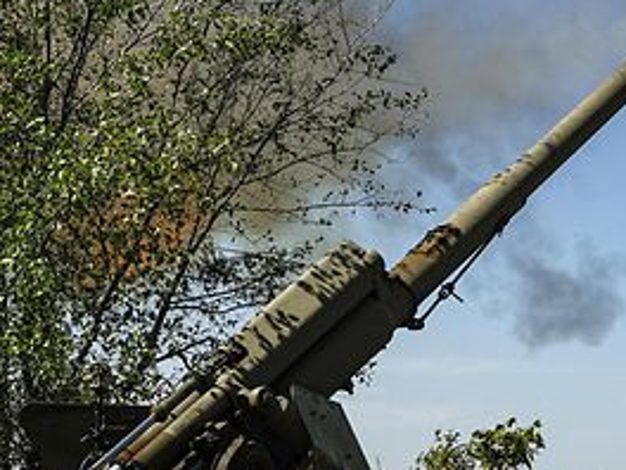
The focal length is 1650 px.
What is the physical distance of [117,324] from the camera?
16.4 m

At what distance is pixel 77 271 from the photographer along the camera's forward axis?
1620 centimetres

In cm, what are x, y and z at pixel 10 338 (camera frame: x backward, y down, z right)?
(-1432, 88, -259)

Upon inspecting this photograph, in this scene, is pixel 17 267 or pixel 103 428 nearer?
pixel 103 428

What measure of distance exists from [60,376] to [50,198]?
1622 mm

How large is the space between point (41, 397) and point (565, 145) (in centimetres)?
518

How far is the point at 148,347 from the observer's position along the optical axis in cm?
1657

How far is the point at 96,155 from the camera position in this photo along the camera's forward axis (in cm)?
1537

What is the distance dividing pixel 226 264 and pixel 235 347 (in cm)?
656

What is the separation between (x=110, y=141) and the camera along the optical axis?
15.4 m

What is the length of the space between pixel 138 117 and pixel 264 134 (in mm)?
2012

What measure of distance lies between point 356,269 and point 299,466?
2.01 m

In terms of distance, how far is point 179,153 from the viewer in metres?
15.7

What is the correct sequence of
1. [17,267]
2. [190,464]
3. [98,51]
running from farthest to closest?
[98,51], [17,267], [190,464]

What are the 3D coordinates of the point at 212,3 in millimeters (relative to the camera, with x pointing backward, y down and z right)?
(-17878, -2505, -1089)

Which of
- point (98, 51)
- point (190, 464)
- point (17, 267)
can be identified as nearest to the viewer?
point (190, 464)

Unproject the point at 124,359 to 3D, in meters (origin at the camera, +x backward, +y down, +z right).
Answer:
(-16.17, 1.21, -1.83)

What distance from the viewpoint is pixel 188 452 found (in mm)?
10412

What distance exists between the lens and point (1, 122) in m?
16.4

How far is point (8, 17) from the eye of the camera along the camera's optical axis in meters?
17.9

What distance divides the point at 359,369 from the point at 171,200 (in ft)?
14.7

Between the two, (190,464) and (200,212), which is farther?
(200,212)
